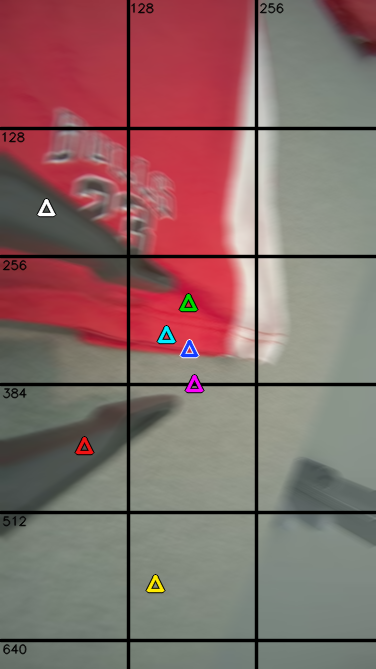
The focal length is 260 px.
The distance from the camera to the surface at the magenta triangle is 15cm.
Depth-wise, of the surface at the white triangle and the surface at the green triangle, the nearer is the surface at the white triangle.
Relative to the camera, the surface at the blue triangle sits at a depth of 15cm.
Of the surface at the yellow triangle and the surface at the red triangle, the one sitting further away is the surface at the yellow triangle.
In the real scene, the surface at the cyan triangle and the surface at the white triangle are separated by 9cm, point to point.
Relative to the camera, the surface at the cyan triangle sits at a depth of 14cm.
